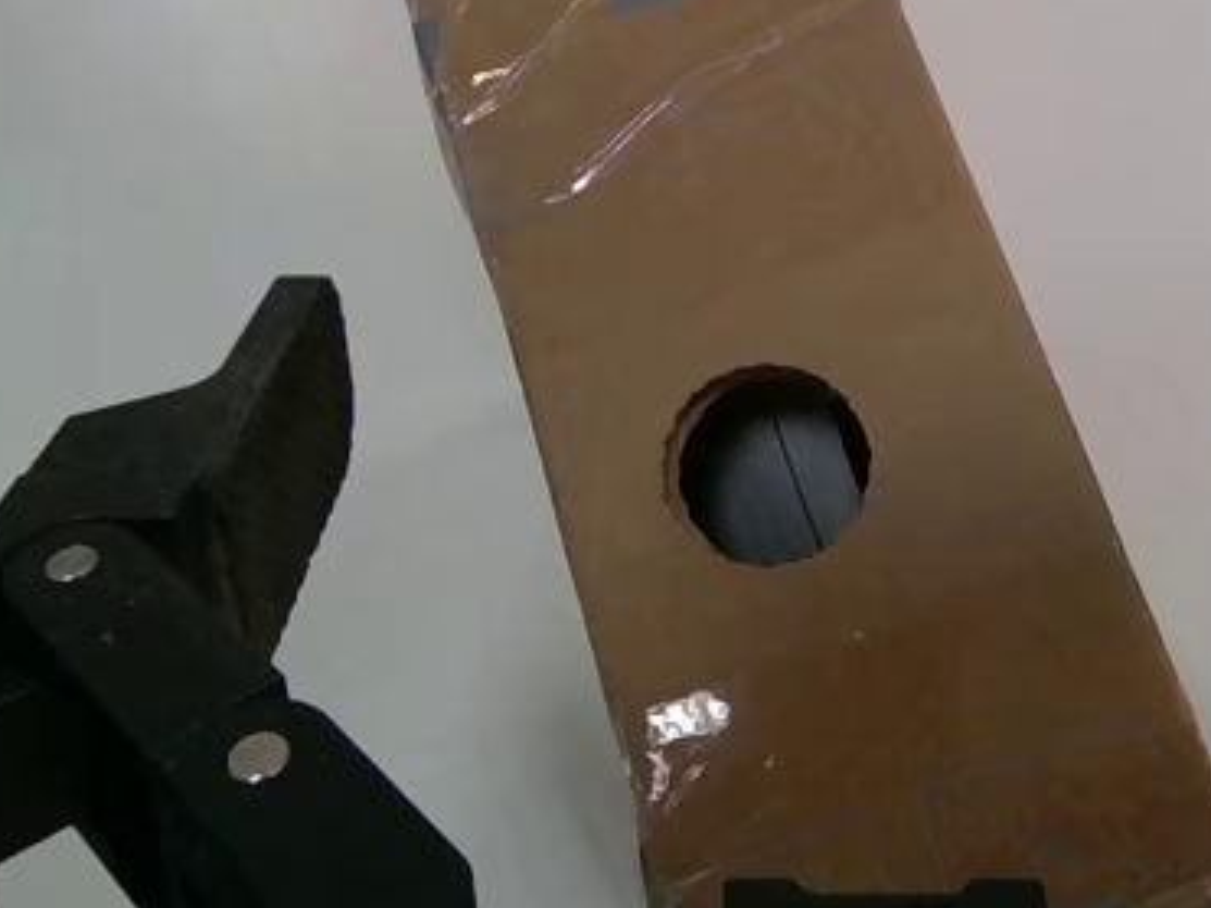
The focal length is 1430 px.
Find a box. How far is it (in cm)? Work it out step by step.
Pixel: (791, 396)
Opposite edges: (535, 435), (1018, 293)
Size in the image = √((1018 − 535)² + (435 − 293)²) = 503 px
Actual size ≈ 5.2 cm
Distance = focal length × actual size ÷ size in the image = 1430 × 5.2 ÷ 503 = 14.8 cm
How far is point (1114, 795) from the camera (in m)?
0.131
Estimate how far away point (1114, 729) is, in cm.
13.3
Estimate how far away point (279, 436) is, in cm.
12.6
